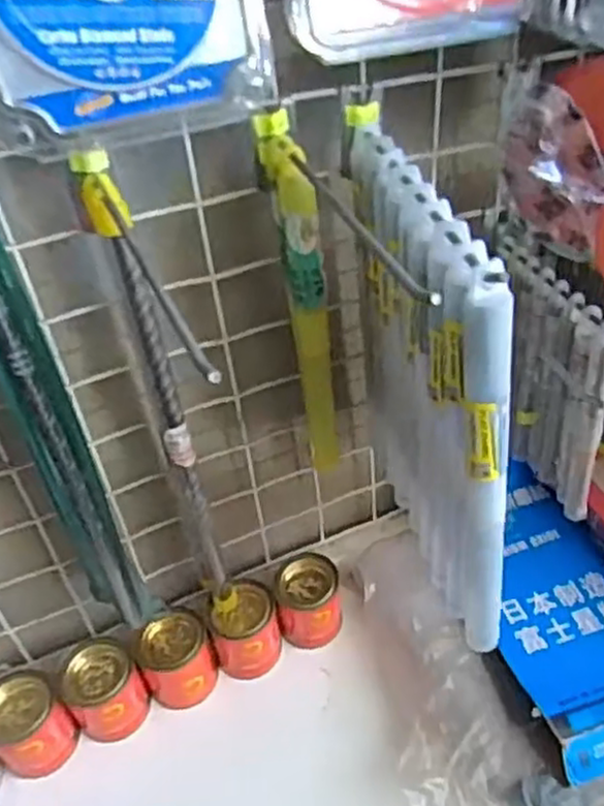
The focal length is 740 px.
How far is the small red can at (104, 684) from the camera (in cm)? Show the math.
Edge pixels: (80, 645), (127, 738)
Actual size ~ 8.0 cm
Size in pixels = sqrt((127 - 80)**2 + (738 - 645)**2) = 104 px
Distance = focal length * actual size / size in pixels = 740 * 8.0 / 104 = 56.9 cm
